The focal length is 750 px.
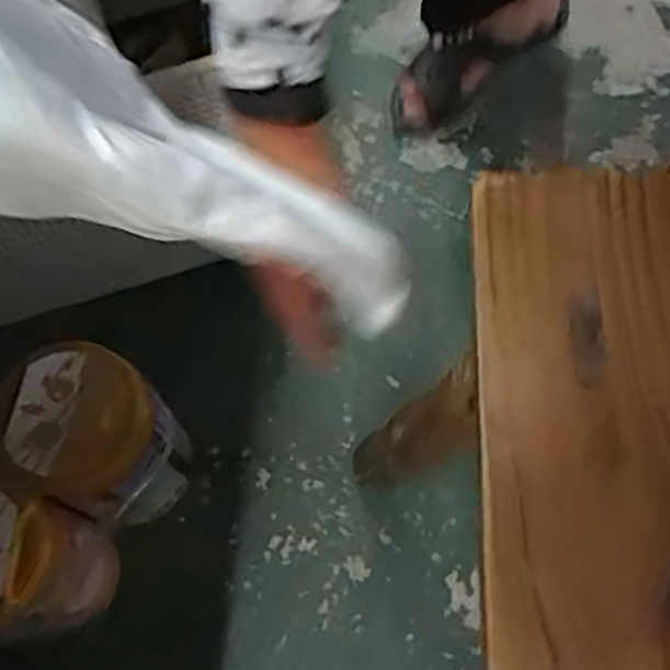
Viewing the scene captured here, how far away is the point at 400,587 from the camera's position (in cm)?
74.1

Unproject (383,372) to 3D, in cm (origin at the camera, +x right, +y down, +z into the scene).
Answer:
(5.5, 4.5, 83.3)

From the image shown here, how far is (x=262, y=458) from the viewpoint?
31.62 inches

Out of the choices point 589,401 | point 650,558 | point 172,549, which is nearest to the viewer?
point 650,558

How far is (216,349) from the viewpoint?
857mm

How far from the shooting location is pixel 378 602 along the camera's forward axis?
29.01 inches

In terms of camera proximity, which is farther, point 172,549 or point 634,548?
point 172,549

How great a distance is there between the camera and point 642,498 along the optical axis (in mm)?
287

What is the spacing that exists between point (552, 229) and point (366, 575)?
50.7cm

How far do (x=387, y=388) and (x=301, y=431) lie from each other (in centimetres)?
10.7

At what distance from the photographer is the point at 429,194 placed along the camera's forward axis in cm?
93.8

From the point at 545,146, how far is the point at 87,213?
0.829 metres

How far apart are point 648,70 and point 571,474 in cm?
85.1

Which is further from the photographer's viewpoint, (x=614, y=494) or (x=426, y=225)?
(x=426, y=225)

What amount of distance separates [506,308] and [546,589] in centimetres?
11.8

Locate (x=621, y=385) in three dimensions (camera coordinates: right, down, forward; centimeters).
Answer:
(12.0, 2.2, 30.8)

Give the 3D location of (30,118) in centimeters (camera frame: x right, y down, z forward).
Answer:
(-7.2, -5.0, 18.7)

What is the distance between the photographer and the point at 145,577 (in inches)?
29.82

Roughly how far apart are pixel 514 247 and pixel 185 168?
0.547 feet

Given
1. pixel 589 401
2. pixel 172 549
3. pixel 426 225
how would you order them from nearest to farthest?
pixel 589 401 → pixel 172 549 → pixel 426 225

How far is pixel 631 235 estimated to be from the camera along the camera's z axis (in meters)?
0.334

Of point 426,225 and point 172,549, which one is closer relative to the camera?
point 172,549

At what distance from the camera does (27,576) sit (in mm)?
582
